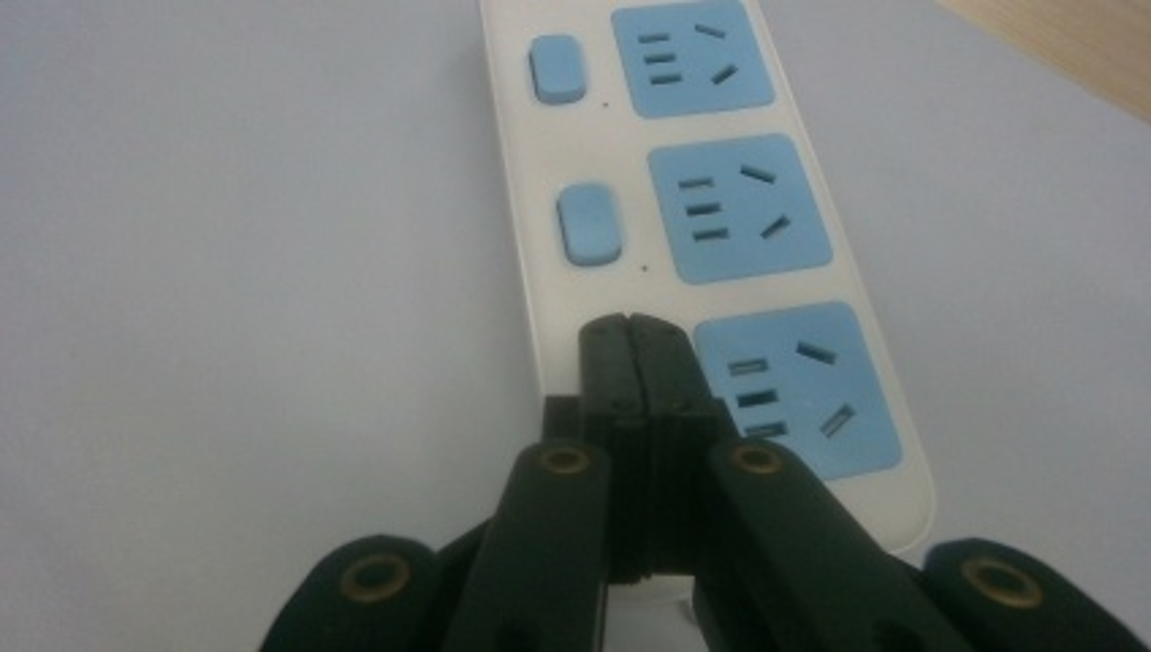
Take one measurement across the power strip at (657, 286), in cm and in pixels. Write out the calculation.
Physical span ≈ 7.2 cm
Edge pixels: (532, 332), (839, 222)
Span in pixels = √((839 − 532)² + (332 − 222)²) = 326 px
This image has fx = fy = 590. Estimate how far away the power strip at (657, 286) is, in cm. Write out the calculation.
Distance from the camera = focal length × physical span / span in pixels = 590 × 7.2 / 326 = 13.0 cm
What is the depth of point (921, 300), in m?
0.158
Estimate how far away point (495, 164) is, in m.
0.165
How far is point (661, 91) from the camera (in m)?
0.140
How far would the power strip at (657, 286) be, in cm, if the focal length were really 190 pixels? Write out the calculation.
Distance from the camera = focal length × physical span / span in pixels = 190 × 7.2 / 326 = 4.2 cm
